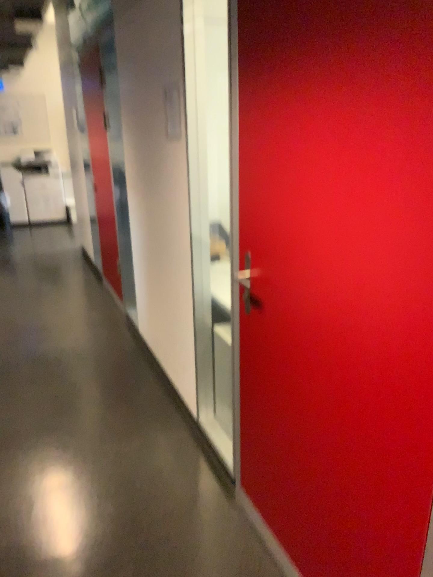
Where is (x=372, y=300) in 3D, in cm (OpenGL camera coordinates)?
(36, -4, -110)

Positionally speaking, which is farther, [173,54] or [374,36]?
[173,54]

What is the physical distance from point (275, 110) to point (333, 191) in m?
0.34

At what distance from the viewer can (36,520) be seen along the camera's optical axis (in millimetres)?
1964

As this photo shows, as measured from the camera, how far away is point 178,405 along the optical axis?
2691mm

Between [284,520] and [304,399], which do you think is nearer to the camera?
[304,399]

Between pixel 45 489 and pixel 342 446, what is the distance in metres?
1.44

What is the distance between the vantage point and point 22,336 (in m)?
3.60

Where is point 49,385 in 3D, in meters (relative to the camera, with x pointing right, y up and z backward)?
(-1.00, -0.63, -2.93)

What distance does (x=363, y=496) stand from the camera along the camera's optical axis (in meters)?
1.26

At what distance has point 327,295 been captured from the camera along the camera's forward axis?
4.18ft

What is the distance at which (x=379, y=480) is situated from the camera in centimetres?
118

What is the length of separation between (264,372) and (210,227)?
2.64 ft

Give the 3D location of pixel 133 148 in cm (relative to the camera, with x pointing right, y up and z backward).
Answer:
(-47, 75, -273)

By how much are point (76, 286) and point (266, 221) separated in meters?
3.43

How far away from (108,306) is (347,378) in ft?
10.3

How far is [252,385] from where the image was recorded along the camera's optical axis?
72.2 inches

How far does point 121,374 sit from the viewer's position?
3033mm

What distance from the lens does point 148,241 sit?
2826 mm

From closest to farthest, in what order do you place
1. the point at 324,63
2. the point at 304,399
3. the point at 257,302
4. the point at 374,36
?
the point at 374,36 < the point at 324,63 < the point at 304,399 < the point at 257,302

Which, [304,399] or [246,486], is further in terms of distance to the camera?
[246,486]

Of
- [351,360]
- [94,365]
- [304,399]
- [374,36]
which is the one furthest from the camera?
[94,365]

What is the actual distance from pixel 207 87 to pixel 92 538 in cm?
187
